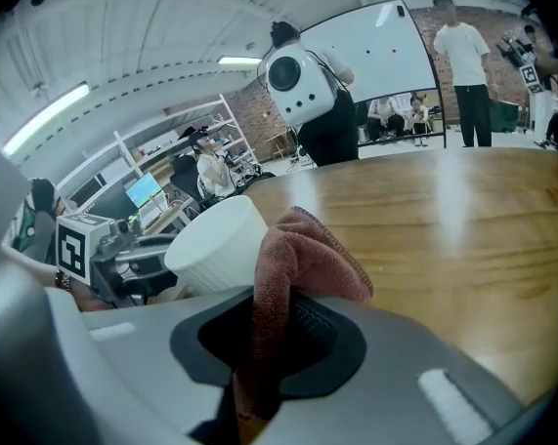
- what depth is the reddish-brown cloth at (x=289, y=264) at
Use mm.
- About 88 millimetres.
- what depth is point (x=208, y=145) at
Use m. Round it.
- I'd say 1.28 metres.
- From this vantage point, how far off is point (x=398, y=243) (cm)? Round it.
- Estimated at 14 centimetres.
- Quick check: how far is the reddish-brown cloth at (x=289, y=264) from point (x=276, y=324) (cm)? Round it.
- It comes to 4 centimetres.
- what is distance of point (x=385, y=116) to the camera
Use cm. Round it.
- Somewhere near 189 centimetres.
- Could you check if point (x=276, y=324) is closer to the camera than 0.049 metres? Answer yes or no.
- No.
